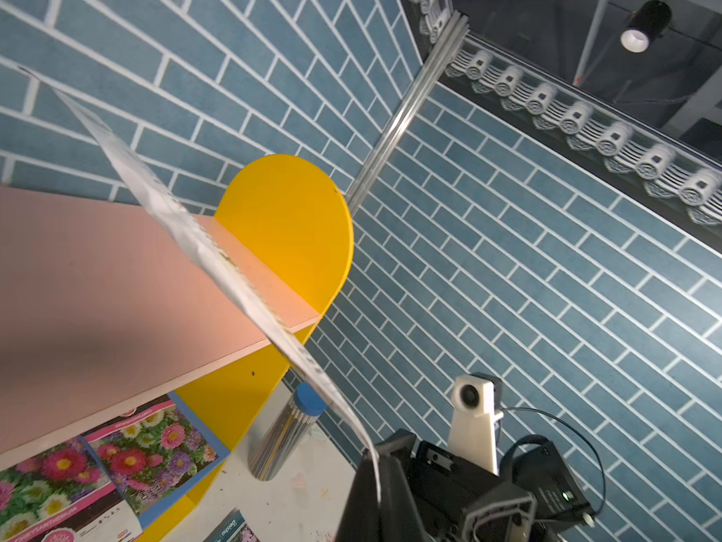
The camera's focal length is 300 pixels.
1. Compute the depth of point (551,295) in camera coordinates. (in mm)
613 mm
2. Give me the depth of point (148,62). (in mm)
364 mm
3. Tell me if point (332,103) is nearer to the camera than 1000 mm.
yes
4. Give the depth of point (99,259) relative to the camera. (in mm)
243 mm
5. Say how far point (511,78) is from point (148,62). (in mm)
653 mm
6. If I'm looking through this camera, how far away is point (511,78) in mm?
659 mm
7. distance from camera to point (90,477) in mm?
345 mm
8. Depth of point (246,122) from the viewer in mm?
487 mm
